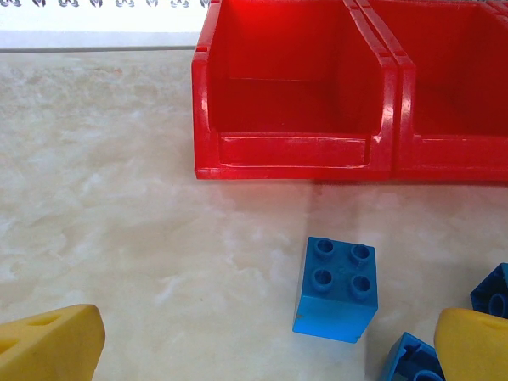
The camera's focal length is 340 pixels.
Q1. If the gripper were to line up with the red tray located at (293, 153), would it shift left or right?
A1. right

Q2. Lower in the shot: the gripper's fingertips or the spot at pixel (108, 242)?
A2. the gripper's fingertips

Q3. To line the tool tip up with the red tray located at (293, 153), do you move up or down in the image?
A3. up

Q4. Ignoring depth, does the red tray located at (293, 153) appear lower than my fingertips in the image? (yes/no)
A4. no

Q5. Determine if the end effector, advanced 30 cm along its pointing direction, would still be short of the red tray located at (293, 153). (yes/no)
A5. no

